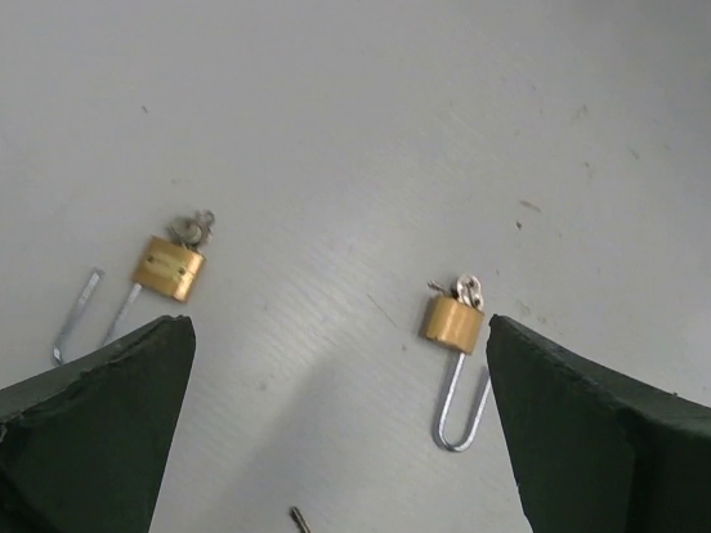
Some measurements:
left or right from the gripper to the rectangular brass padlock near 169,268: left
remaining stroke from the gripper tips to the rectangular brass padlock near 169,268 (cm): 7.8
